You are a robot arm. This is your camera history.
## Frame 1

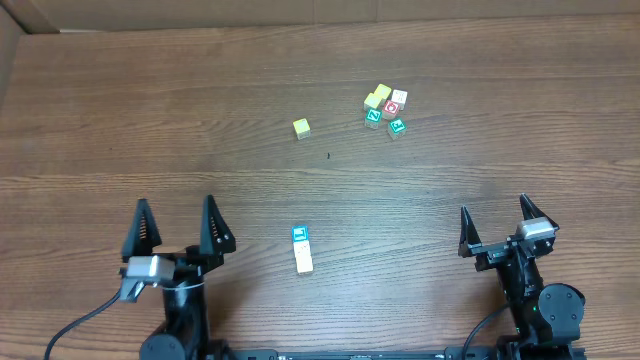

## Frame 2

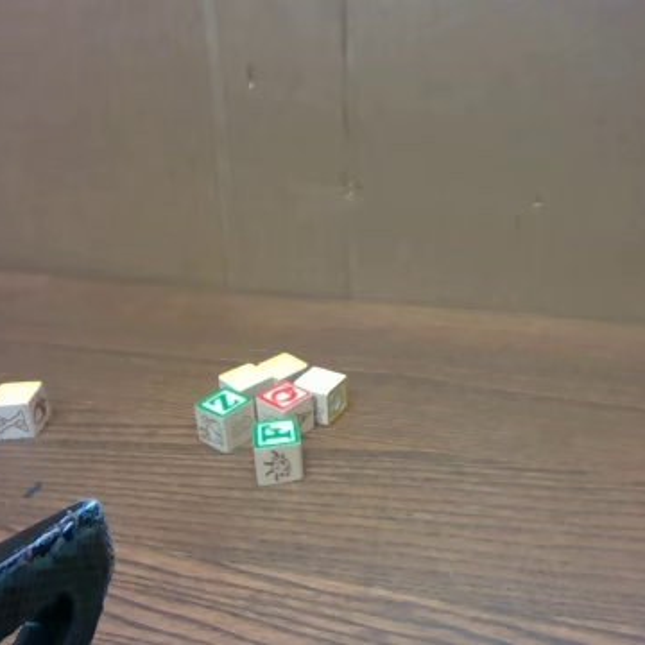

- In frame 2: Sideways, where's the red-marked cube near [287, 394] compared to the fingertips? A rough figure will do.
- Left: 7 centimeters.
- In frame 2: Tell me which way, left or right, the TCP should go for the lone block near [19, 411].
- Left.
